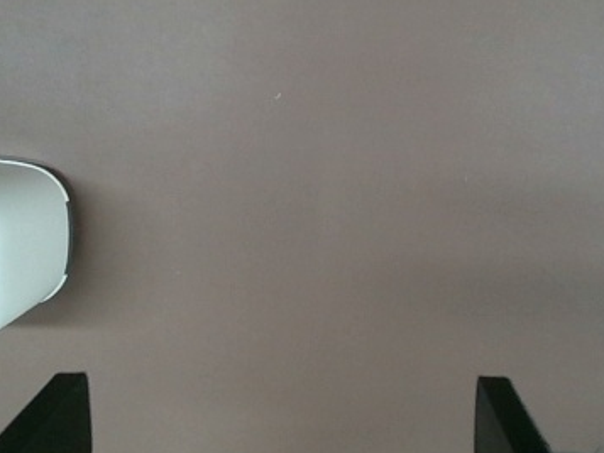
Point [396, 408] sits 66.6 centimeters from the camera.
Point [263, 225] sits 63.5 centimeters from the camera.
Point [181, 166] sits 62.6 centimeters from the camera.
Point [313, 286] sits 64.5 centimeters from the camera.
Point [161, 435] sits 67.1 centimeters from the camera.
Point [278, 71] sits 61.0 centimeters from the camera.
